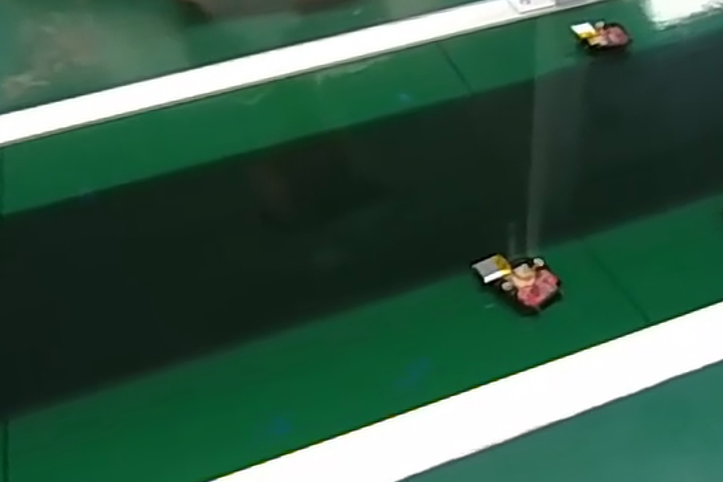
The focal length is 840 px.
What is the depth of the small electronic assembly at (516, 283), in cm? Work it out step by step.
Endpoints: (481, 260), (551, 305)
Physical size ≈ 5.8 cm
Size in pixels = √((551 − 481)² + (305 − 260)²) = 83 px
Distance from the camera = focal length × physical size / size in pixels = 840 × 5.8 / 83 = 58.7 cm
